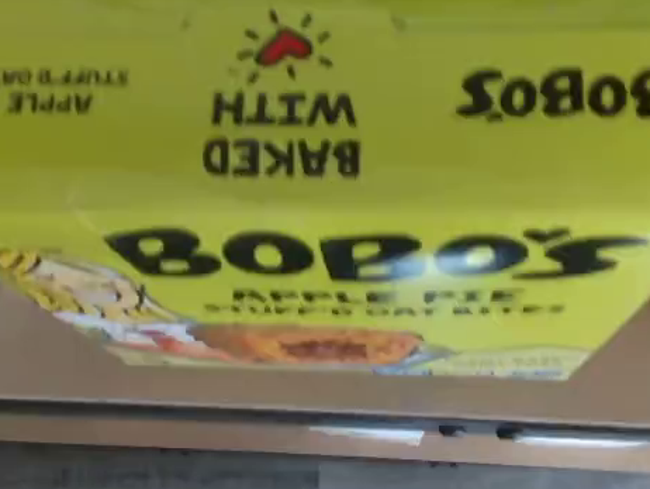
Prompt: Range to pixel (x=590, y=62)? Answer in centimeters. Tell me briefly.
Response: About 15.6 centimeters.

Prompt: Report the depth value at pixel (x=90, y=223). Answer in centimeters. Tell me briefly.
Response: 16.2 centimeters, roughly.

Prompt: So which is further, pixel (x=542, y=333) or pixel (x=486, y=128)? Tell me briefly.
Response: It would be pixel (x=542, y=333).

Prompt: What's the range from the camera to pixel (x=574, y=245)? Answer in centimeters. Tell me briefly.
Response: Roughly 16.1 centimeters from the viewpoint.

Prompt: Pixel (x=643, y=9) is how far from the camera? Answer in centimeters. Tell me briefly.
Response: Estimated at 15.9 centimeters.

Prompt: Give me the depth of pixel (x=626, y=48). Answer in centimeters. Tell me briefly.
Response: I'd say 15.6 centimeters.

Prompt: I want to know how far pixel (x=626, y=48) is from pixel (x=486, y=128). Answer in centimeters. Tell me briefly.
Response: They're about 3.0 centimeters apart.

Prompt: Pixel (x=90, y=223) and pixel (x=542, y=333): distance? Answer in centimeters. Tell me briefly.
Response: My estimate is 12.2 centimeters.

